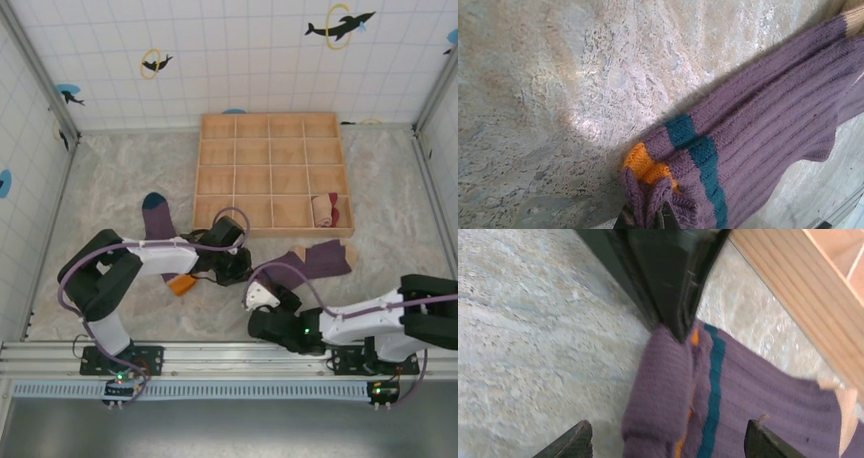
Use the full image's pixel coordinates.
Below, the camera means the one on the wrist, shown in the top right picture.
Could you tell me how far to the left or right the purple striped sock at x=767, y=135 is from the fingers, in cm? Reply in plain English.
The left/right gap between the gripper fingers and the purple striped sock at x=767, y=135 measures 5.7 cm to the right.
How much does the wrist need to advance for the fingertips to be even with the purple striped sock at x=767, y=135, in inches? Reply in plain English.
For the fingertips to be even with the purple striped sock at x=767, y=135, the arm must advance 1.6 in.
